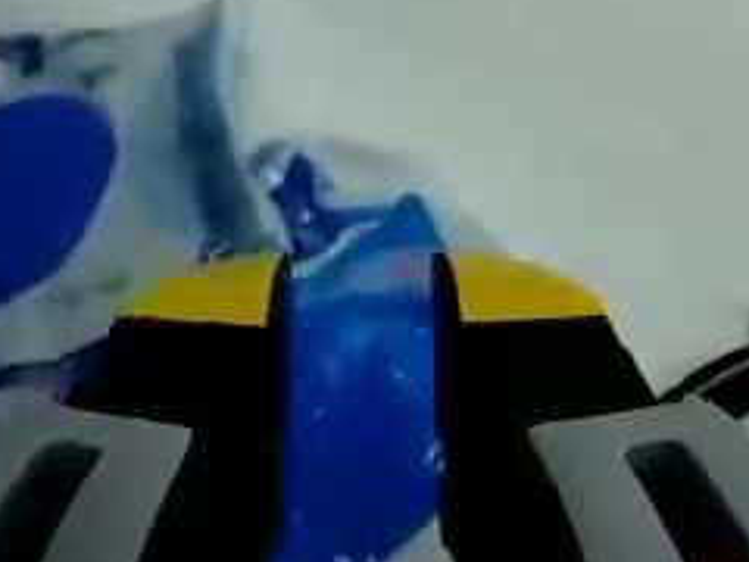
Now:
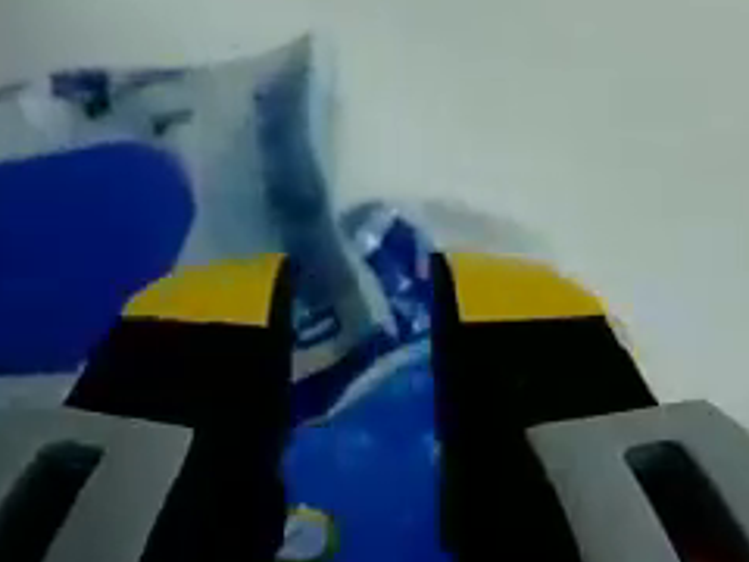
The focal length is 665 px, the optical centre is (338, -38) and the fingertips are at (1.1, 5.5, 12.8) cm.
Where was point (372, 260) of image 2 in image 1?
[276, 195]
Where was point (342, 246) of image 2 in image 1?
[243, 178]
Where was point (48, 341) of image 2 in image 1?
out of view
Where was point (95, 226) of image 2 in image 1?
[26, 171]
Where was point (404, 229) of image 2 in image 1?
[303, 164]
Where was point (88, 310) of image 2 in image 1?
[22, 249]
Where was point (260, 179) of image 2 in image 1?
[175, 125]
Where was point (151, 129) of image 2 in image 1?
[80, 84]
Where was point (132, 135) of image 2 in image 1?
[62, 90]
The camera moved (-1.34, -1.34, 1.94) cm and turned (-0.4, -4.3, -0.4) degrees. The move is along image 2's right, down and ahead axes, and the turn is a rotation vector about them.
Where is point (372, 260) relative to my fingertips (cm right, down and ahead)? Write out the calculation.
Match in image 1: (276, 195)
Lens distortion: too large to triangulate
Depth by eye ≈ 15.6 cm
Right of the camera ≈ 0.9 cm
Down from the camera ≈ 7.5 cm
From the fingertips = (right, down, depth) - fingertips = (0.9, 7.5, 15.6) - (1.1, 5.5, 12.8) = (-0.2, 2.0, 2.8) cm
Between the fingers? no
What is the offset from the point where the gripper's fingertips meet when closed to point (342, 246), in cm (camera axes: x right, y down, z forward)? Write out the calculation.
Match in image 1: (243, 178)
Lens distortion: too large to triangulate
Depth by eye ≈ 14.2 cm
Right of the camera ≈ 0.1 cm
Down from the camera ≈ 6.5 cm
From the fingertips = (right, down, depth) - fingertips = (0.1, 6.5, 14.2) - (1.1, 5.5, 12.8) = (-1.0, 1.0, 1.4) cm
Between the fingers? maybe
